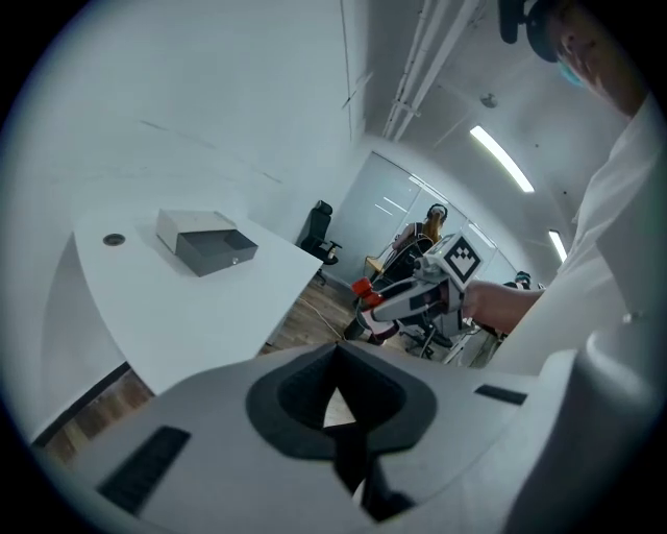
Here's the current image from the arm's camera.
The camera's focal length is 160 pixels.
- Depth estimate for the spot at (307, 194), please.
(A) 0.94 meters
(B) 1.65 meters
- B
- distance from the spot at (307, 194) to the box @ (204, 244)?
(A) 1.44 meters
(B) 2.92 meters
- A
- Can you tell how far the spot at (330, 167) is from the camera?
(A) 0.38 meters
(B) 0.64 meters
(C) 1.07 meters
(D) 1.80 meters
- D
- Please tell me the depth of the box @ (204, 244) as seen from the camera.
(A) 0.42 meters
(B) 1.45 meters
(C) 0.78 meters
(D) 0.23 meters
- A
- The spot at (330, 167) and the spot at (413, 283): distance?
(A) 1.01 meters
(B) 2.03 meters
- B
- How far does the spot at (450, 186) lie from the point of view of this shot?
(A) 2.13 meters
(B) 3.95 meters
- A
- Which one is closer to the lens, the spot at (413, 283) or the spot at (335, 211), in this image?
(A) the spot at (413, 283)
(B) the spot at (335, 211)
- A
